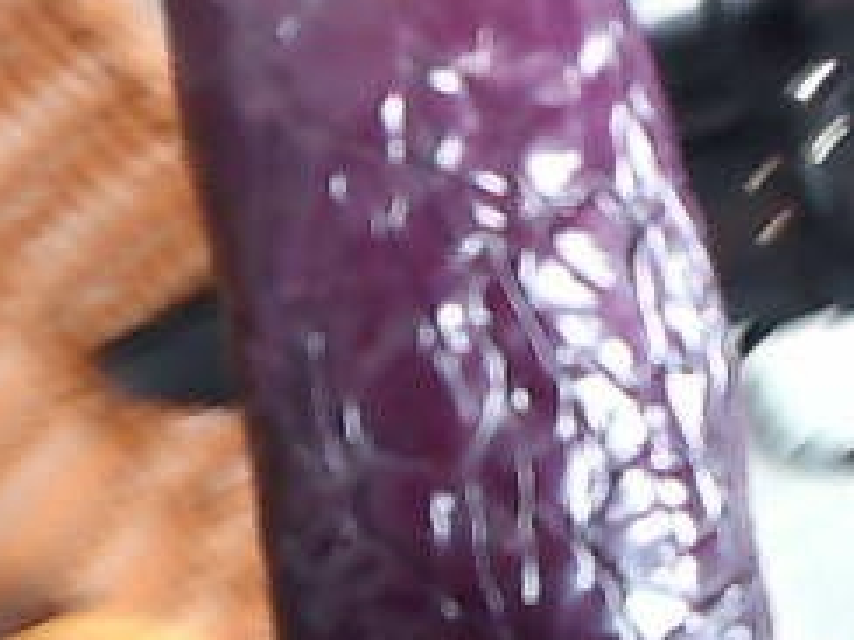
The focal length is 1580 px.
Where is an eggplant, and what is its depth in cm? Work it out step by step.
Location: (460, 232)
Edges: (250, 419), (726, 341)
Size in pixels = √((726 - 250)² + (419 - 341)²) = 482 px
Physical size ≈ 3.2 cm
Depth = focal length × physical size / size in pixels = 1580 × 3.2 / 482 = 10.5 cm
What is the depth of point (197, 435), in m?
0.332
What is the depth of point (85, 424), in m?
0.312
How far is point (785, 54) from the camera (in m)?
0.263
